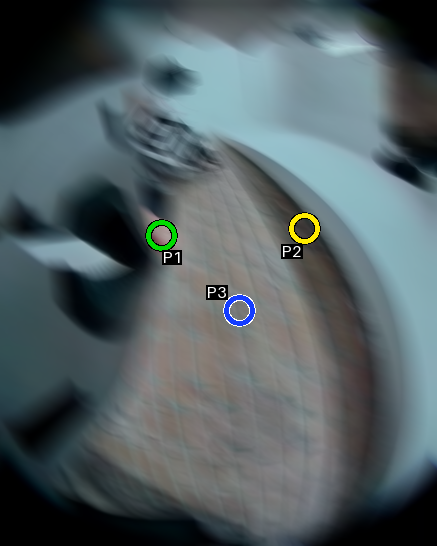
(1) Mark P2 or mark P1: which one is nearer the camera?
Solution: Mark P1
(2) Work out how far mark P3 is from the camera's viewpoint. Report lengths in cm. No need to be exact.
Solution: 32 centimeters
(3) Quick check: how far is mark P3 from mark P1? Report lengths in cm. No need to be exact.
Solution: 25 centimeters
